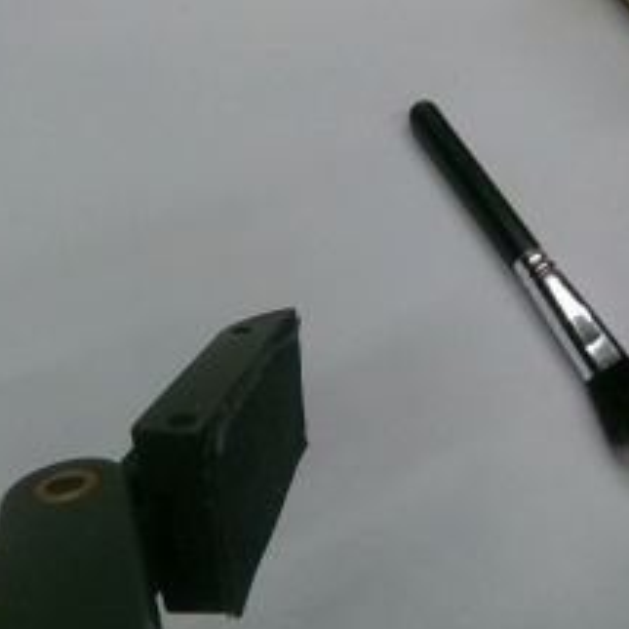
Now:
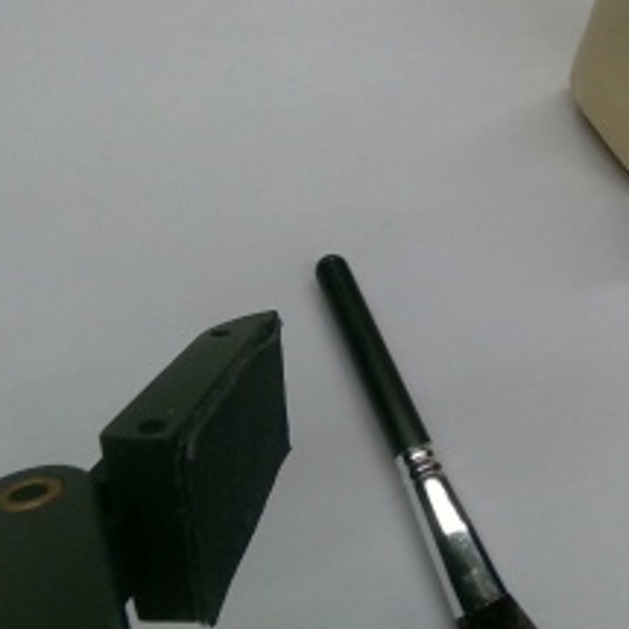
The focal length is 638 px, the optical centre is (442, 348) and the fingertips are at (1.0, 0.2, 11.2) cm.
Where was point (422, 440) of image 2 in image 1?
[535, 245]
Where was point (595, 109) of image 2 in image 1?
out of view
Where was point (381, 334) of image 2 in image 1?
[480, 164]
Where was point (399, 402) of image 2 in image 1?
[508, 215]
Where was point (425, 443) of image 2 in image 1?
[538, 247]
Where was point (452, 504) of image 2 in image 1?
[570, 294]
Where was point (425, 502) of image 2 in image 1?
[548, 295]
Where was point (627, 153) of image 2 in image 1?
out of view
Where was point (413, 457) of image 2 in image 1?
[531, 260]
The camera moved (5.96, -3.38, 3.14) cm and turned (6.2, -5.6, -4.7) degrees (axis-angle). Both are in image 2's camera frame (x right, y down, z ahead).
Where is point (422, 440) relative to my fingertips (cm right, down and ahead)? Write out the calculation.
In image 1: (535, 245)
Lens distortion: small
Without the rotation = (535, 245) rotated by (-6.2, 5.6, 4.7) degrees = (604, 324)
Shift in x = 604 − 422 = 182 px
Pixels from centre = 604 − 442 = 162 px
Depth = (focal length × move right − pixels from centre × move ahead) ÷ shift = (638 × 5.96 − 162 × 3.14) ÷ 182 = (3802.48 − 508.68) ÷ 182 = 3293.8 ÷ 182 = 18.1 cm
Right of the camera = (x − centre x) × depth ÷ focal length = (422 − 442) × 18.1 ÷ 638 = -0.6 cm
Down from the camera = (y − centre y) × depth ÷ focal length = (440 − 348) × 18.1 ÷ 638 = 2.6 cm
From the fingertips = (right, down, depth) − fingertips = (-0.6, 2.6, 18.1) − (1.0, 0.2, 11.2) = (-1.6, 2.4, 6.9) cm
Between the fingers? no
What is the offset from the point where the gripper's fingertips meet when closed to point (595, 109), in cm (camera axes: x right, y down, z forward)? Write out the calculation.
In image 1: out of view, so can't triangulate
Estimated depth ≈ 26.8 cm
Right of the camera = (x − centre x) × depth ÷ focal length = (595 − 442) × 26.8 ÷ 638 = 6.4 cm
Down from the camera = (y − centre y) × depth ÷ focal length = (109 − 348) × 26.8 ÷ 638 = -10.0 cm
From the fingertips = (right, down, depth) − fingertips = (6.4, -10.0, 26.8) − (1.0, 0.2, 11.2) = (5.4, -10.2, 15.6) cm
Between the fingers? no
